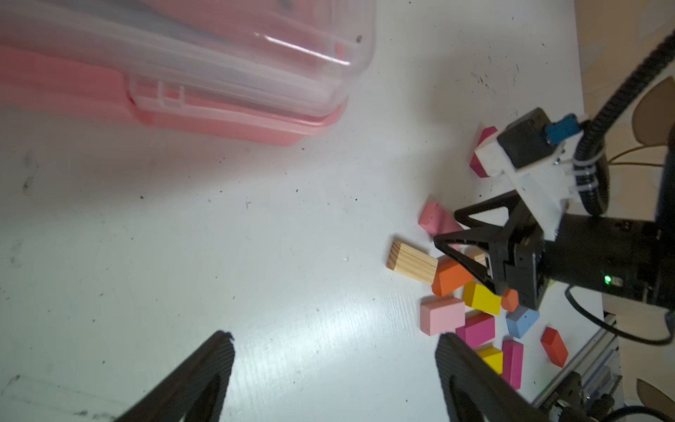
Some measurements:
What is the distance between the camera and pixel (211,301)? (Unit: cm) Roughly 18.5cm.
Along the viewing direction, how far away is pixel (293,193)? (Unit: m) Roughly 0.214m.
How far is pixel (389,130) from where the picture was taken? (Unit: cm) Roughly 26.1cm.
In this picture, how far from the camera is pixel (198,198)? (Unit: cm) Roughly 18.2cm.
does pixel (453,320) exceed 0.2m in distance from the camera Yes.
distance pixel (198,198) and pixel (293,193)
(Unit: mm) Roughly 75mm.
